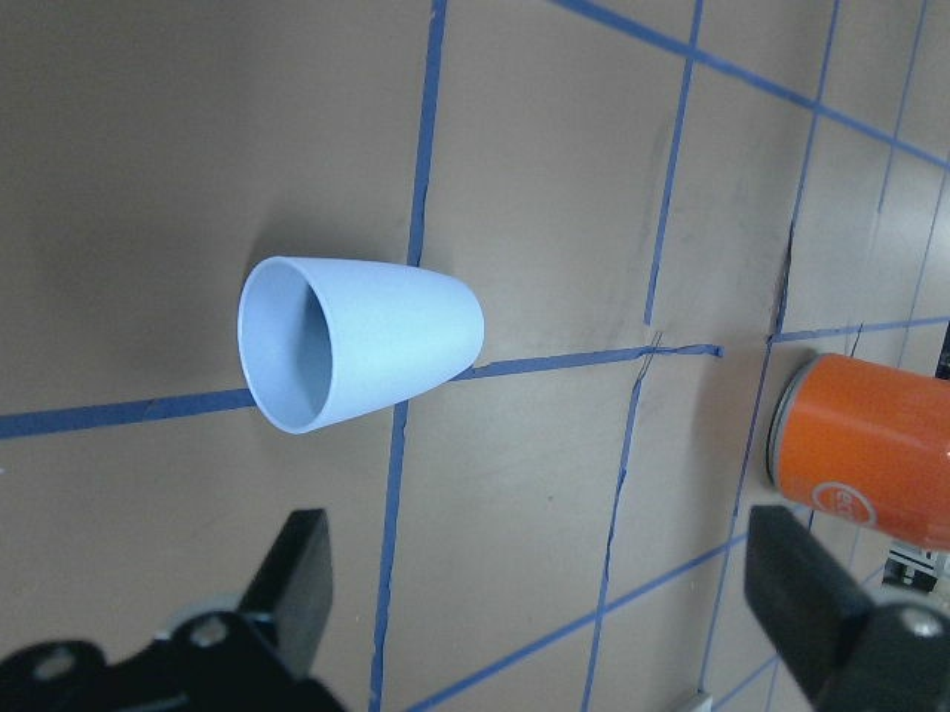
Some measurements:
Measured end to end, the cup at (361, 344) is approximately 12.1cm.
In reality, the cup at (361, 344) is 7.0cm wide.
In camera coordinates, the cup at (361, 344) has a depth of 29.2cm.
